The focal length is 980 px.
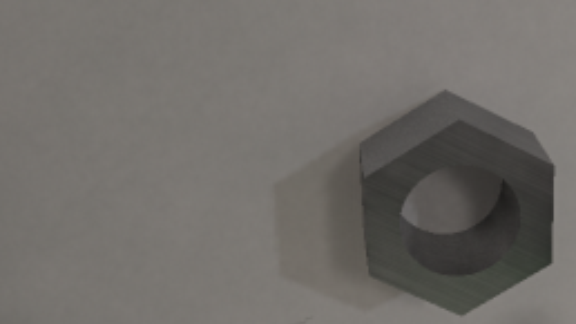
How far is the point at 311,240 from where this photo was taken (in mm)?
149

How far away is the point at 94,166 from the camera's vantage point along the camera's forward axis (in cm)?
14.5

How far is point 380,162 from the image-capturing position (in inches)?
5.19

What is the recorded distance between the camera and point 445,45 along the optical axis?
13.8cm

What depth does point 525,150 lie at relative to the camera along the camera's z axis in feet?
0.424

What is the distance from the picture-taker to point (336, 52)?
13.8cm

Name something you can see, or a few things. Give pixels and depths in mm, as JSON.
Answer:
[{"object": "nut", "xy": [469, 251], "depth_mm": 142}]

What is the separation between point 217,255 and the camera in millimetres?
150

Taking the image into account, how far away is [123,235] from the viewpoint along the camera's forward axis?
0.490 ft
